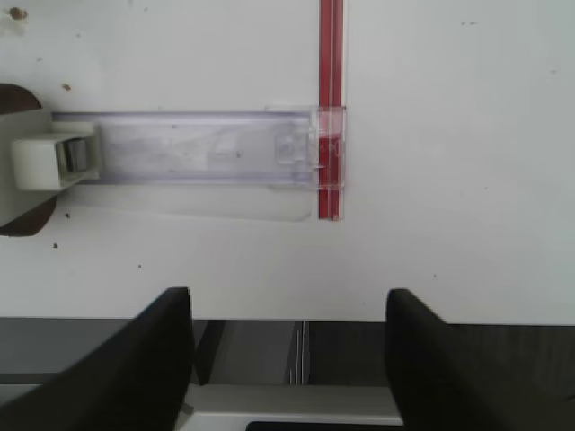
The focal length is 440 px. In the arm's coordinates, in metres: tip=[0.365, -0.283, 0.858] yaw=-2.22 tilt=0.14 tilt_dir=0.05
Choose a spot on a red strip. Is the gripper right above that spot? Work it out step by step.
Red strip: pixel (330, 162)
Going straight down, the gripper lands at: (305, 214)
Gap right in the picture ~ 0.011 m
Gap up in the picture ~ 0.027 m
Picture right, in the arm's axes = (cos(yaw), sin(yaw)) = (cos(-2.22), sin(-2.22)) = (-0.605, -0.797)
Picture up, in the arm's axes = (-sin(yaw), cos(yaw)) = (0.797, -0.605)
Move = gap right * picture right + gap up * picture up = 0.011 * (-0.605, -0.797) + 0.027 * (0.797, -0.605) = (0.015, -0.025) m
Target = tip + move = (0.365, -0.283) + (0.015, -0.025) = (0.380, -0.308) m
Distance to move = sqrt(0.015**2 + (-0.025)**2) = 0.029 m
Lined up (within 0.02 m)? 0.029 >= 0.02, so no
